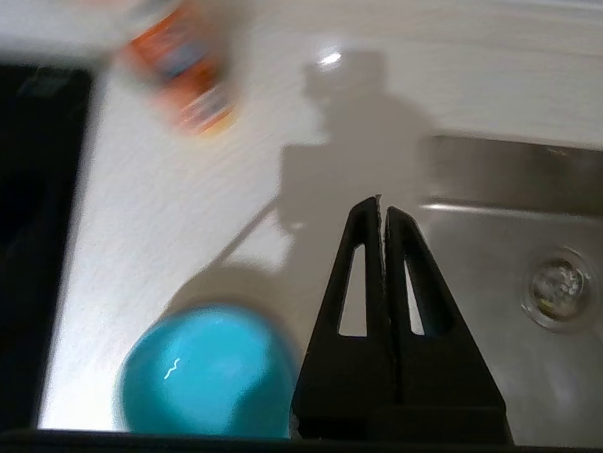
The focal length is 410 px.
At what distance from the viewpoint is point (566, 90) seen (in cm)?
36.9

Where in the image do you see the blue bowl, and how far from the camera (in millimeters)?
[205, 372], 314 millimeters

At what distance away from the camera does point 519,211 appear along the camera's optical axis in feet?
1.15

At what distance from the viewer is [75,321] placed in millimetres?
334

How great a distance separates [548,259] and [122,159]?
381mm

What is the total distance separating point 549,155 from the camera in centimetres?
36.0

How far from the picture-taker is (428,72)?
37.3cm

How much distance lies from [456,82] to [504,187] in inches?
4.25

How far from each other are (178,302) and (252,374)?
0.271 ft

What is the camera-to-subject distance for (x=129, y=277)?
34.0cm

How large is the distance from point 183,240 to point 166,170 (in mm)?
62

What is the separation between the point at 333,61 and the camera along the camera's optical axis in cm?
37.6

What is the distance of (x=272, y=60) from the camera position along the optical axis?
376 mm

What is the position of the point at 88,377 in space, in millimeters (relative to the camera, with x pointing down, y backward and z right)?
(117, -326, -163)

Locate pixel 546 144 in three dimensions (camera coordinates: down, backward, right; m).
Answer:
(-0.077, -0.362, 0.230)
